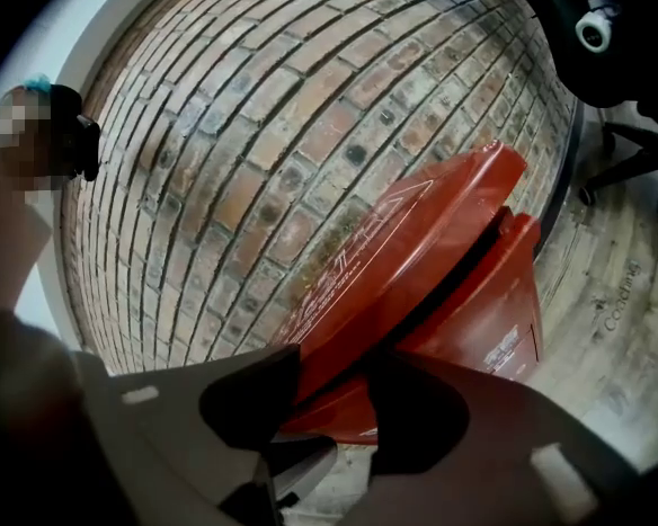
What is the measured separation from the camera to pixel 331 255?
1.021 ft

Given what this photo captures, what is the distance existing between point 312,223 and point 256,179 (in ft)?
0.402

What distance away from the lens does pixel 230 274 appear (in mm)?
313

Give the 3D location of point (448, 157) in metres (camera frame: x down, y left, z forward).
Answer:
(-0.207, -0.231, 0.254)

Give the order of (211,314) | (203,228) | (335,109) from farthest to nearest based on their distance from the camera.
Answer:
(211,314) > (203,228) > (335,109)

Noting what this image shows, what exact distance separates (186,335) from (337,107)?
620 millimetres

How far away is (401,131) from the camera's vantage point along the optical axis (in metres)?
0.239

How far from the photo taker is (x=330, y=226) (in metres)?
0.294

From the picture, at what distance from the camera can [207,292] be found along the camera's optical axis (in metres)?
0.323

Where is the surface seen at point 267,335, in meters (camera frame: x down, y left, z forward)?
(0.169, 0.145, 0.370)

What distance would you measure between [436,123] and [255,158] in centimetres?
33.7

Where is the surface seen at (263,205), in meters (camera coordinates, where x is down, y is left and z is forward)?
(-0.099, 0.113, 0.274)

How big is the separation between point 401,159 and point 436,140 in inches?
3.50

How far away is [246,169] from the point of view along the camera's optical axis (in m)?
0.251

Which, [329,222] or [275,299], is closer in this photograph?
[329,222]

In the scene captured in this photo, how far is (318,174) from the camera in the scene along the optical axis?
0.859 ft

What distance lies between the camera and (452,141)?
0.798 feet

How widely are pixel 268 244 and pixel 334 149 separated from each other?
20.0 cm

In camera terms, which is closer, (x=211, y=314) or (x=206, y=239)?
(x=206, y=239)

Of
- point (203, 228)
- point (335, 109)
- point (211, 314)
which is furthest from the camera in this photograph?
point (211, 314)

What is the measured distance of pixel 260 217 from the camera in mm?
281

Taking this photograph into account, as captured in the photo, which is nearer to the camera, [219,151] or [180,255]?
[219,151]

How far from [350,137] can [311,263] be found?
23.0 centimetres
